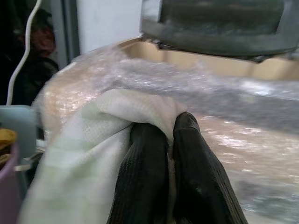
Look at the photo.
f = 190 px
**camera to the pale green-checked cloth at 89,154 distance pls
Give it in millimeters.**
88 millimeters

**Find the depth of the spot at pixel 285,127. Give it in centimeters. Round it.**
20 centimeters

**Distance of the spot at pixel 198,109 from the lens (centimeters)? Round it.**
22 centimeters

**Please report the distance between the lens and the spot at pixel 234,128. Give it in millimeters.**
207 millimeters

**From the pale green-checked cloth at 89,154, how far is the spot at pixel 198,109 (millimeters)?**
162 millimeters

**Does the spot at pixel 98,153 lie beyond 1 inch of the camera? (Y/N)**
Y

